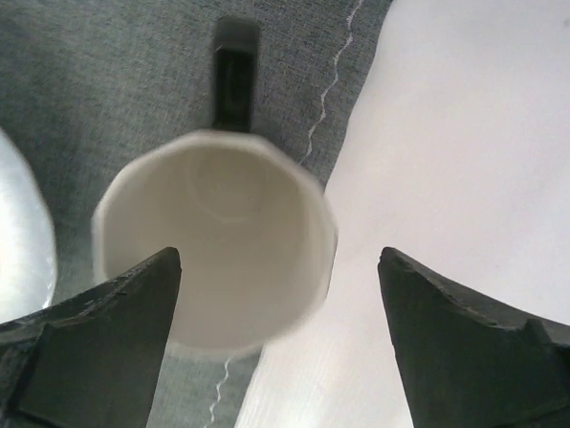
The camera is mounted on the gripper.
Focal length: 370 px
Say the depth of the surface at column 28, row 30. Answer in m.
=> Maybe 0.195 m.
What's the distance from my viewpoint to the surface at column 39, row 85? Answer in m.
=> Depth: 0.205 m.
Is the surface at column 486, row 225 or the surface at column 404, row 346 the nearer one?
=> The surface at column 404, row 346 sits closer.
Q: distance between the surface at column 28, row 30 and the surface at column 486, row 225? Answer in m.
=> My estimate is 0.305 m.
